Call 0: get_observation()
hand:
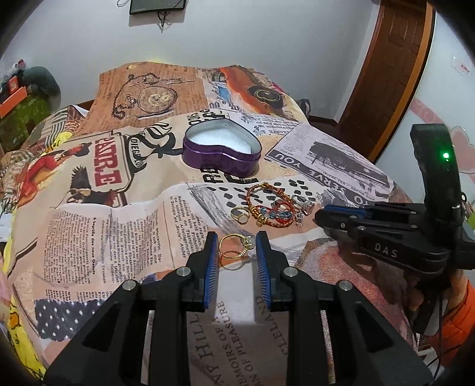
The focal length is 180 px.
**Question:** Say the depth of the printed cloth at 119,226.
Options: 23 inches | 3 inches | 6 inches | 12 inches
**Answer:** 6 inches

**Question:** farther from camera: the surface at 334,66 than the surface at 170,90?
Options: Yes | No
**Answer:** Yes

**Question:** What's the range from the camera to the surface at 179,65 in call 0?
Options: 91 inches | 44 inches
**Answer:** 44 inches

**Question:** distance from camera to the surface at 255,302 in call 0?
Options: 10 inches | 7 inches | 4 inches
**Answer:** 4 inches

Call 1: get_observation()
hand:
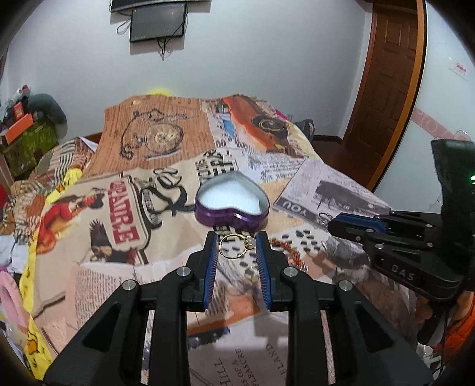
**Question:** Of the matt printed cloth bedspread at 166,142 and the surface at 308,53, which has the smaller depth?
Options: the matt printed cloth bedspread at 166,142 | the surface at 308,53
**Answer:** the matt printed cloth bedspread at 166,142

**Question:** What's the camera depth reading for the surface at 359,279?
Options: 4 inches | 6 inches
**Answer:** 6 inches

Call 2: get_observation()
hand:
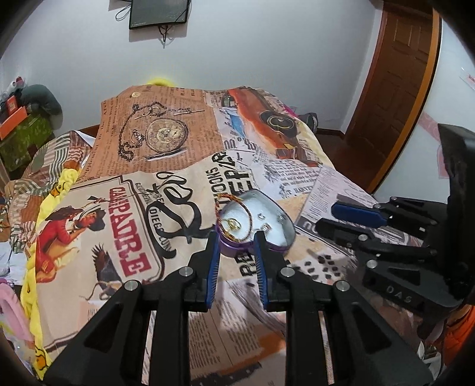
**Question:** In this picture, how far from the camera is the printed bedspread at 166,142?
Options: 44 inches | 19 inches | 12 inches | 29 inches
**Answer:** 19 inches

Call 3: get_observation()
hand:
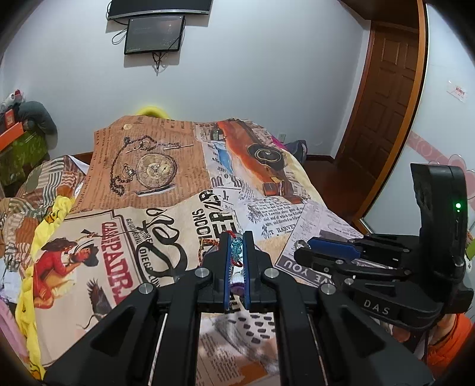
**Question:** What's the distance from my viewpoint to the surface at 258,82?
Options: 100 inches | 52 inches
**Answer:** 52 inches

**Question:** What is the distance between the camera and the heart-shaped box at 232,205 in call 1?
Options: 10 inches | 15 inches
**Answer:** 10 inches

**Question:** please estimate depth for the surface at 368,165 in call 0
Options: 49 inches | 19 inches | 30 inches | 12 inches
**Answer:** 12 inches

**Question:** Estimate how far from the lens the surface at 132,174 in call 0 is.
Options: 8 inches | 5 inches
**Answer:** 8 inches

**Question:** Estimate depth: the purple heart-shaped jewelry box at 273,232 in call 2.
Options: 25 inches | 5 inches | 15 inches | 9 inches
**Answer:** 9 inches

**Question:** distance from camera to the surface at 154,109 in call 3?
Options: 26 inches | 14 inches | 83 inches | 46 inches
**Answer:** 46 inches

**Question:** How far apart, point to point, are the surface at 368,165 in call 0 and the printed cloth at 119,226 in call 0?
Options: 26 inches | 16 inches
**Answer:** 16 inches

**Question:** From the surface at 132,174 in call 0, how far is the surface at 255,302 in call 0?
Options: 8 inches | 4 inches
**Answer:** 8 inches

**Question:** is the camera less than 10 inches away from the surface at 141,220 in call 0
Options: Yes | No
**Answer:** Yes

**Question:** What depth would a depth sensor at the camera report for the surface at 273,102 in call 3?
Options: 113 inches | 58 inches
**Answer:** 58 inches

